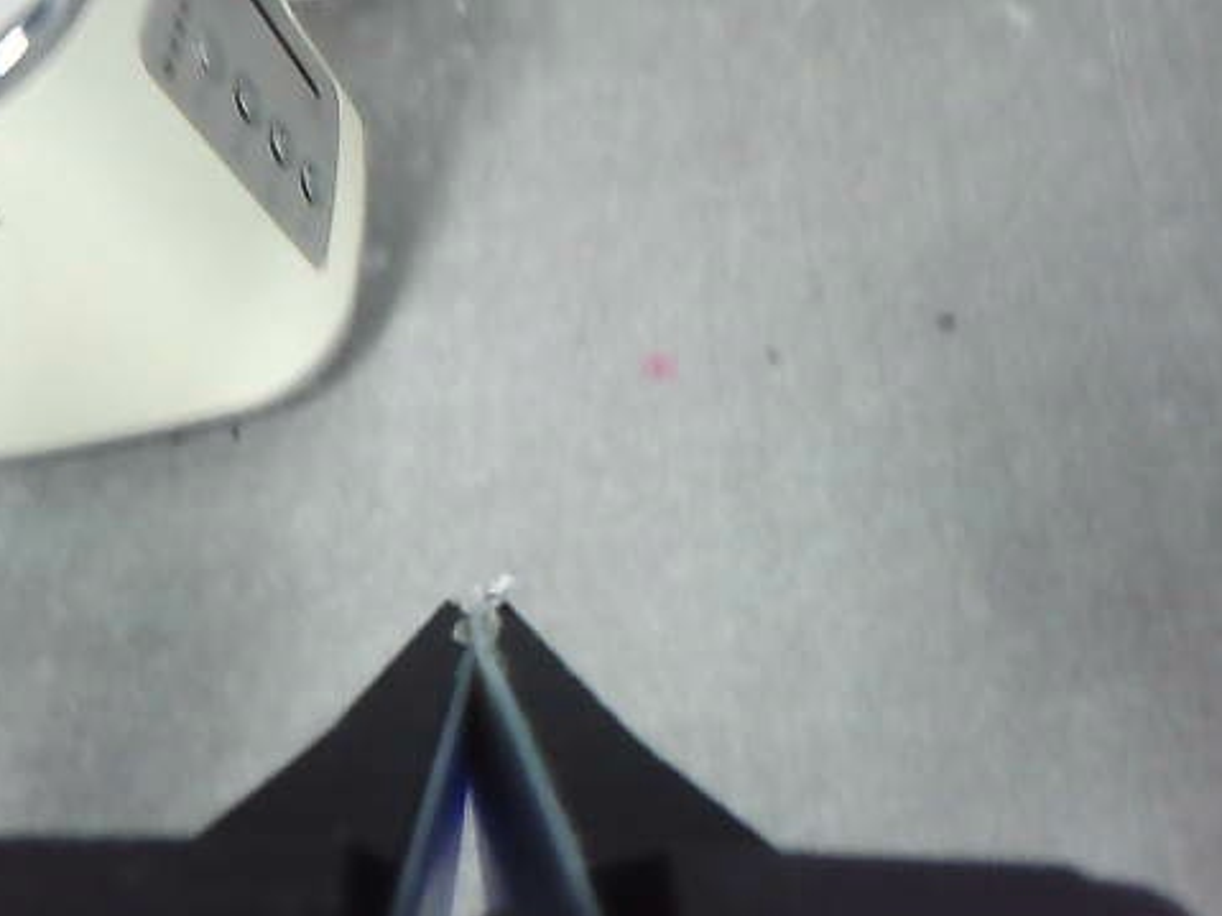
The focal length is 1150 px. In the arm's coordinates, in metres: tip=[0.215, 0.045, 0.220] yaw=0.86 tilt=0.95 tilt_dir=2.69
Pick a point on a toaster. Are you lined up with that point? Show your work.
Toaster: at (24, 195)
Going straight down, the gripper lands at: (754, 891)
Gap right in the picture ≈ -0.148 m
Gap up in the picture ≈ 0.151 m
Picture right, in the arm's axes = (cos(yaw), sin(yaw)) = (cos(0.86), sin(0.86)) = (0.652, 0.758)
Picture up, in the arm's axes = (-sin(yaw), cos(yaw)) = (-0.758, 0.652)
Move = gap right * picture right + gap up * picture up = -0.148 * (0.652, 0.758) + 0.151 * (-0.758, 0.652) = (-0.211, -0.014) m
Target = tip + move = (0.215, 0.045) + (-0.211, -0.014) = (0.004, 0.031) m
Distance to move = sqrt((-0.211)^2 + (-0.014)^2) = 0.211 m
Lined up (within 0.02 m)? 0.211 >= 0.02, so no
